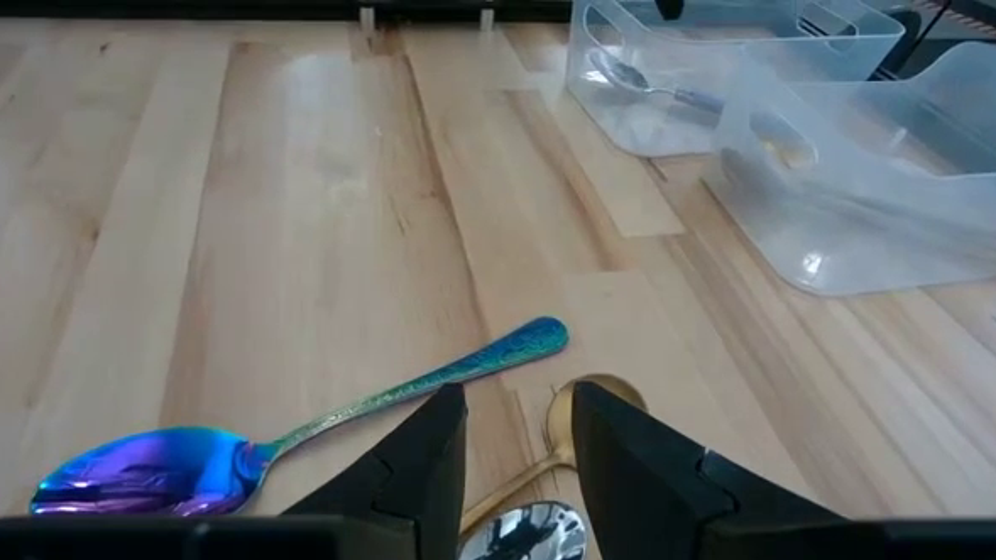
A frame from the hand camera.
To tow the iridescent spoon located at x=180, y=471 further from the centre of the photo, which side of it should the rope be tied to, left or right? left
Of the two ends of the x-interval covering the iridescent spoon located at x=180, y=471 and the silver spoon located at x=521, y=555, which, right or left, is set by the iridescent spoon located at x=180, y=471? left
